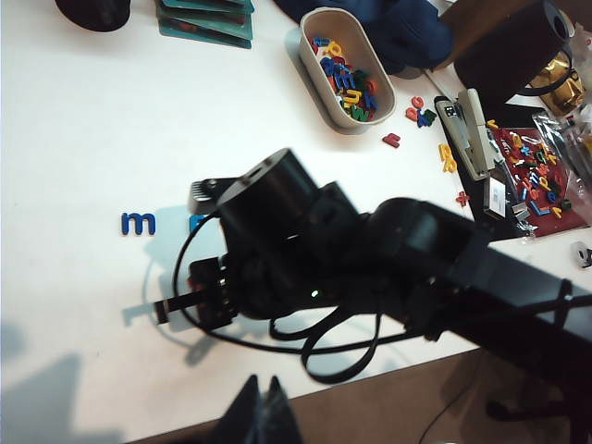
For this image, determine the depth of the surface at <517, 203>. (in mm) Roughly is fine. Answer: about 775 millimetres
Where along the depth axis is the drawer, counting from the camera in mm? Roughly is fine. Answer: I can't tell, because I don't see any drawer.
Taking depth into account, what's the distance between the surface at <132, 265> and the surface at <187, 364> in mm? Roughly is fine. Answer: about 119 millimetres
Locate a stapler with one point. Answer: <475, 135>
